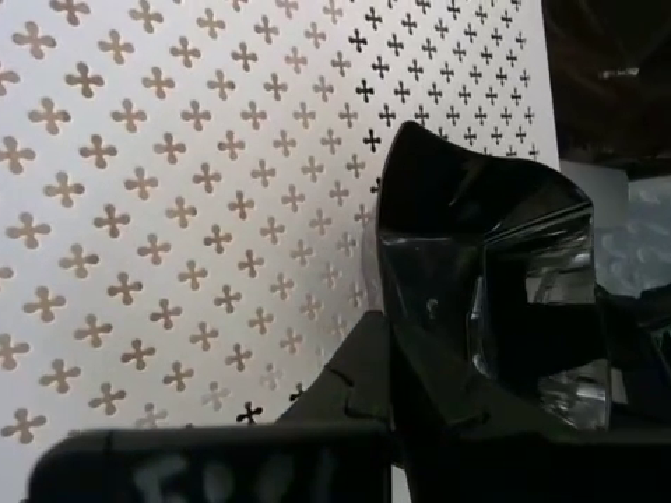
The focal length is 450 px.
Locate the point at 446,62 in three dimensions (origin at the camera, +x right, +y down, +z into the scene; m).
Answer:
(0.041, -0.070, 0.166)

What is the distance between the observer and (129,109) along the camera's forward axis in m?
0.108

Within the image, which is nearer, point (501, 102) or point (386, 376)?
point (386, 376)

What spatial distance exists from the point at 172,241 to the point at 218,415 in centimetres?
4.7

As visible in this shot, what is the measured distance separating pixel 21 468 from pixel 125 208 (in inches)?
2.32

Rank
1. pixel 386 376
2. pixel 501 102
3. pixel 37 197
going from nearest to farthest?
pixel 386 376
pixel 37 197
pixel 501 102

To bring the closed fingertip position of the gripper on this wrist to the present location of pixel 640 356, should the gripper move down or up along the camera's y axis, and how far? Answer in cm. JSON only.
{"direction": "down", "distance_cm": 7.4}

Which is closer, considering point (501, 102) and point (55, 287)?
point (55, 287)

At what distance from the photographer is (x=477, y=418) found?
0.198ft

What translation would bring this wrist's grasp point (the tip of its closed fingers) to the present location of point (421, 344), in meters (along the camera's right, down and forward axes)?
(0.003, -0.002, -0.021)

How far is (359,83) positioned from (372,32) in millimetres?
18

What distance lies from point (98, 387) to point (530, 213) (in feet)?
0.421

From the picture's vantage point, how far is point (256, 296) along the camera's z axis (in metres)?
0.124

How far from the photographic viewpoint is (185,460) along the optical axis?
0.036 m

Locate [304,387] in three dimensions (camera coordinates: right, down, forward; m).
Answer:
(-0.009, 0.040, 0.132)

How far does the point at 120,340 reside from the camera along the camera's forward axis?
0.348 feet

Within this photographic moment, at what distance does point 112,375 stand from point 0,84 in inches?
2.59

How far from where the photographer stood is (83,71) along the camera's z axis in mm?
103

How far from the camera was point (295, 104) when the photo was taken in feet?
0.432

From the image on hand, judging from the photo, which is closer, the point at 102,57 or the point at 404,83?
the point at 102,57

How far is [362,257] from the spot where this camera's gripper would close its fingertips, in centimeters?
4.0

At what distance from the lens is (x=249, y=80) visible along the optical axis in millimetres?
124

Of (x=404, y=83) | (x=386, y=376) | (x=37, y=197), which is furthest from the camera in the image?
(x=404, y=83)

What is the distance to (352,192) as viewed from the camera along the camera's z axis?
14.2 cm

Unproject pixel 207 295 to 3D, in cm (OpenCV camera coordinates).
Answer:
(-3.3, 1.1, 11.7)

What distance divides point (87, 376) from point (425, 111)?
13.0 cm

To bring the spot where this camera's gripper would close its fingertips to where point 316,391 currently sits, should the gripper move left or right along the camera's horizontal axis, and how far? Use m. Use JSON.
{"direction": "left", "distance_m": 0.017}
